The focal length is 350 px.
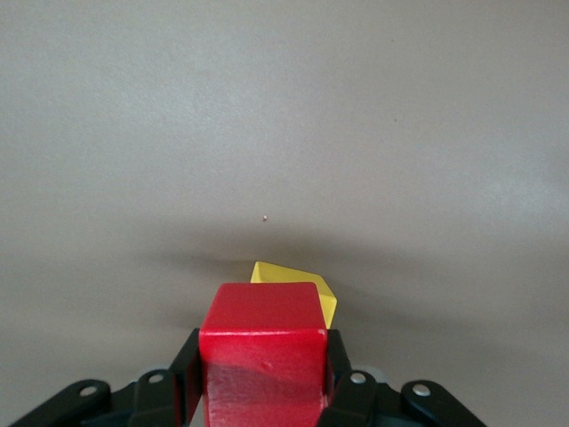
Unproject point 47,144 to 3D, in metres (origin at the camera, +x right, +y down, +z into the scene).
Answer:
(-0.154, -0.047, 0.219)

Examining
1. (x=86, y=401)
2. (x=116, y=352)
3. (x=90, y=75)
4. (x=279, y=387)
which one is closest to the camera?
(x=86, y=401)

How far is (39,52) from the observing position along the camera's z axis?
0.21 m

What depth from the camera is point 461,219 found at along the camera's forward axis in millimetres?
255

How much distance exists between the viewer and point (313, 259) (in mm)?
248

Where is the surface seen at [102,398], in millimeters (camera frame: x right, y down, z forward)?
(-56, 55, 104)

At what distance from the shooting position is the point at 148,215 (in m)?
0.23

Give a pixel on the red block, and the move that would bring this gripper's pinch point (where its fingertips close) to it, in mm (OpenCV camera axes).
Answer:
[261,356], offset (0, -9, -32)

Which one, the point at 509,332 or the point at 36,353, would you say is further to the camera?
the point at 509,332

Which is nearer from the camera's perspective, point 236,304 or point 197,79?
point 236,304

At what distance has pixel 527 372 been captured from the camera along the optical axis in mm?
279

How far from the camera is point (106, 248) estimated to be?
0.23m

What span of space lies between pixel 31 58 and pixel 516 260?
14.35 inches

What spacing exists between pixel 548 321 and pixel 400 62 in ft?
0.77

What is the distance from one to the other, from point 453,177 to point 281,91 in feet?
0.46

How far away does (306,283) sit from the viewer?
0.570ft

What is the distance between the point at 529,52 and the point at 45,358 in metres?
0.40

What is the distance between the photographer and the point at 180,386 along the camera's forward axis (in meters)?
0.12
